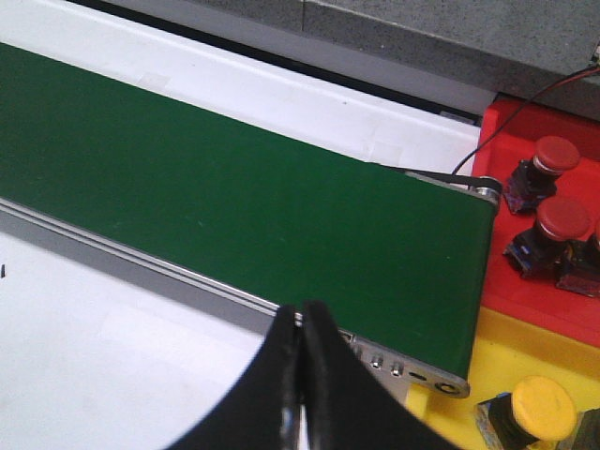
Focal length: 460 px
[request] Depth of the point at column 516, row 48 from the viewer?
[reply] The range from the camera to the point at column 516, row 48 is 44.8 centimetres.
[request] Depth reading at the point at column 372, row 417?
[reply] Along the camera's viewing axis, the point at column 372, row 417 is 6.7 centimetres out.
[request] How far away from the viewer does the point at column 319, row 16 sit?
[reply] In camera coordinates, the point at column 319, row 16 has a depth of 48.0 centimetres.
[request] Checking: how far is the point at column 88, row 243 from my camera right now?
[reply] From the viewpoint of this photo, the point at column 88, row 243 is 34.4 centimetres away.
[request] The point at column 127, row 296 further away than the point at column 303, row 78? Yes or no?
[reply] No
